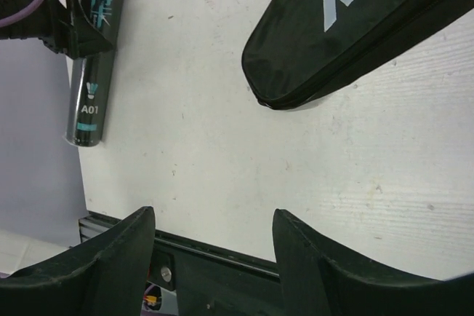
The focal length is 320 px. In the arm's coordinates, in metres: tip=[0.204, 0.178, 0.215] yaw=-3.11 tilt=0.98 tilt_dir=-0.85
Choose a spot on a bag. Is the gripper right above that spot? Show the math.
Bag: at (334, 51)
Going straight down, the gripper lands at: (367, 163)
Gap right in the image ≈ -0.037 m
Gap up in the image ≈ 0.107 m
Image right, in the arm's axes = (cos(yaw), sin(yaw)) = (cos(-3.11), sin(-3.11)) = (-1.000, -0.032)
Image up, in the arm's axes = (-sin(yaw), cos(yaw)) = (0.032, -1.000)
Move = gap right × image right + gap up × image up = -0.037 × (-1.000, -0.032) + 0.107 × (0.032, -1.000) = (0.040, -0.106) m
Goal = tip + move = (0.204, 0.178) + (0.040, -0.106) = (0.244, 0.072) m
Length of the move = √(0.040² + (-0.106)²) = 0.113 m
Lined up (within 0.02 m)? 0.113 ≥ 0.02, so no
